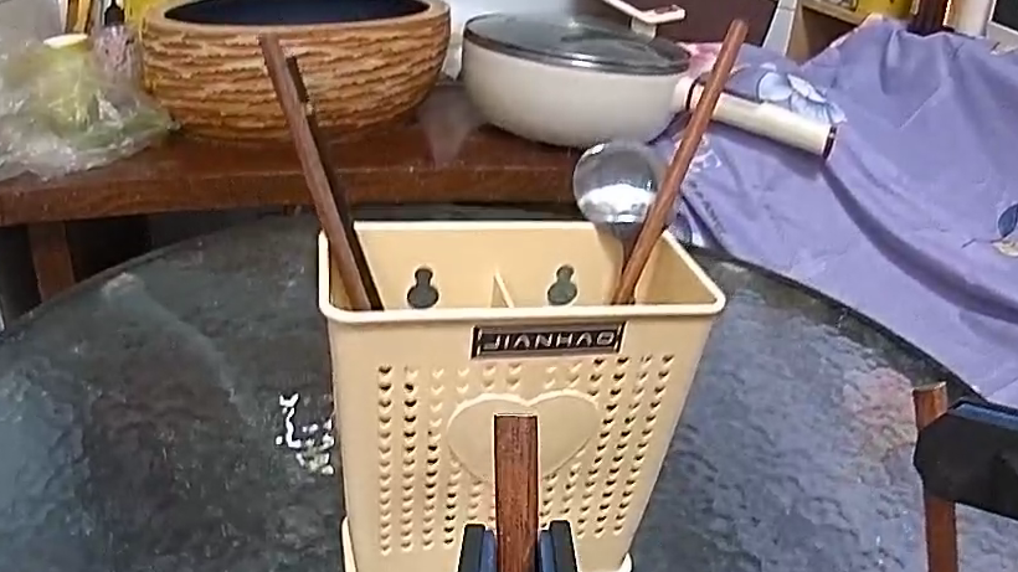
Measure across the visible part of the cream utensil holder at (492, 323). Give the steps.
Real span ≈ 13.2 cm
Edge pixels: (335, 421), (690, 386)
Apparent span = √((690 − 335)² + (421 − 386)²) = 357 px
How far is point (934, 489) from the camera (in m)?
0.140
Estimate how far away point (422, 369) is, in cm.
25.3
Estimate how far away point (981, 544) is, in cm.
39.0
